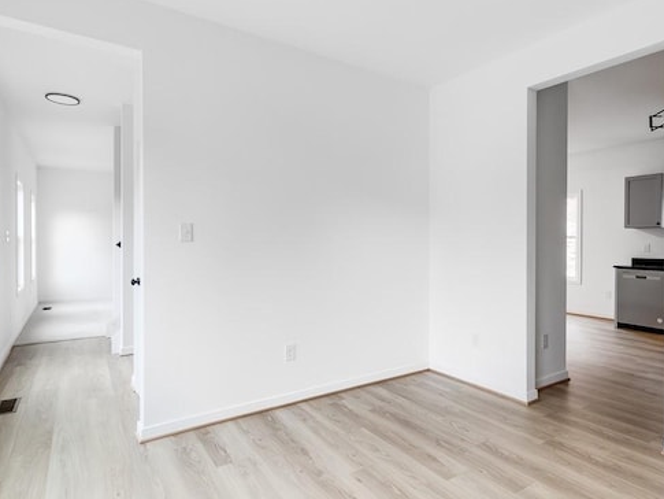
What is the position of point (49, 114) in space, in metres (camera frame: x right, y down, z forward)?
(-3.09, -1.49, 4.91)

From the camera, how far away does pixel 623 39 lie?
2532mm

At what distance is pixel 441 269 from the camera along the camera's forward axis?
12.7ft

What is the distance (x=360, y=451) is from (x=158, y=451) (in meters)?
1.15

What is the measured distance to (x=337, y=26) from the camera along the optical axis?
2.88 m

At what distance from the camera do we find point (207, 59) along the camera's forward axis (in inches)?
112

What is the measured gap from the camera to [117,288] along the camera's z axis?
509cm

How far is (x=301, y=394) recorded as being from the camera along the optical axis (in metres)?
3.28

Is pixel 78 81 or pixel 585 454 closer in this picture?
pixel 585 454

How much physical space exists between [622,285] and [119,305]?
6.42 meters

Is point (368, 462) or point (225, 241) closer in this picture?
point (368, 462)

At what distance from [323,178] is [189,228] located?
3.60 feet

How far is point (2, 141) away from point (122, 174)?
122cm

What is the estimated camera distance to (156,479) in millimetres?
2244

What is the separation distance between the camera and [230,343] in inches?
117

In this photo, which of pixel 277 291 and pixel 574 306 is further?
pixel 574 306

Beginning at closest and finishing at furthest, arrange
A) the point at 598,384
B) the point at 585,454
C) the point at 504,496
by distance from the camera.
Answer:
the point at 504,496
the point at 585,454
the point at 598,384

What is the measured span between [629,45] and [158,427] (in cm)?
363

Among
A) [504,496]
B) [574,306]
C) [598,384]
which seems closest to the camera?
[504,496]

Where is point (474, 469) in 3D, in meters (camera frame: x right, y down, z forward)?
(0.75, 1.15, 2.27)

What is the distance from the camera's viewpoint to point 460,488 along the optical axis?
6.90ft

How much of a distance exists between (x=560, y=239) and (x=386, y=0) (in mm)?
2413

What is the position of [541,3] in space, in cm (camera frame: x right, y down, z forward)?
(125, -147, 253)
